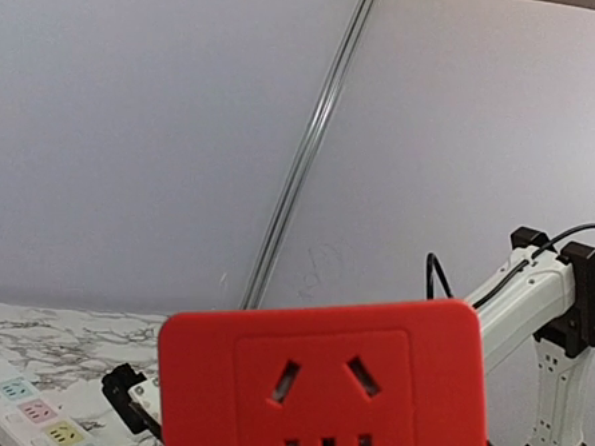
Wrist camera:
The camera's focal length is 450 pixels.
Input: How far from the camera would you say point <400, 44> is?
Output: 102.3 centimeters.
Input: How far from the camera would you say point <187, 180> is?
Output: 89.2 centimeters.
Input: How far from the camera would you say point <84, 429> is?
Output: 43.7 centimeters.
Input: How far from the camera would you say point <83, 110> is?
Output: 68.2 centimeters.
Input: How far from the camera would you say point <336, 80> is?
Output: 110.0 centimeters.
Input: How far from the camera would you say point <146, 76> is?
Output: 74.8 centimeters.
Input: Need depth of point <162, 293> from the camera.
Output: 92.1 centimeters.
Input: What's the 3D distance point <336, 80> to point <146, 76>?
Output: 51.7 centimeters.
